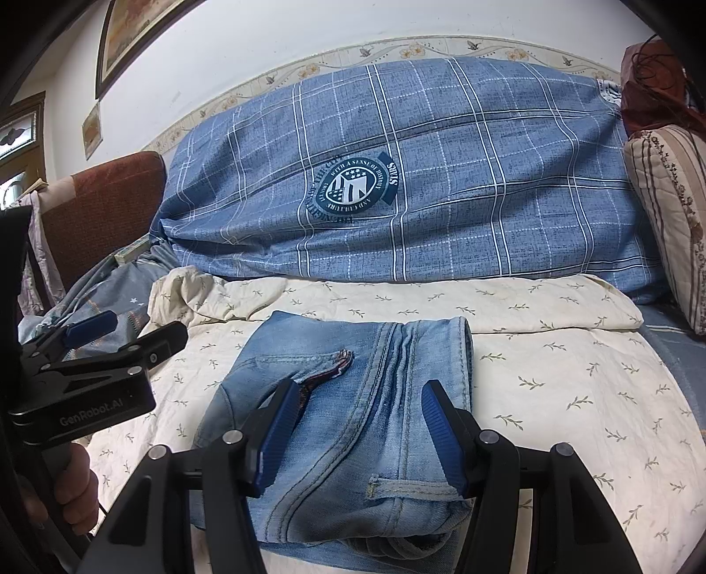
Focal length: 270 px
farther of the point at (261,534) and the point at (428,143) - The point at (428,143)
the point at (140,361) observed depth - 105 mm
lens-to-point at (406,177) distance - 385 mm
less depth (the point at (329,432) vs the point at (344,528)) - The point at (344,528)
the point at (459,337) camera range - 185 mm
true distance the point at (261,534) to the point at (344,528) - 44 mm
